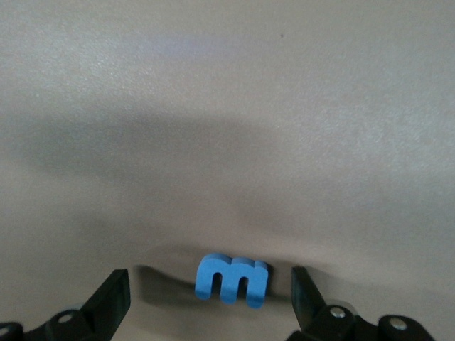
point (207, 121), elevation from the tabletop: 0.0 cm
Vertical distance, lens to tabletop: 14.1 cm
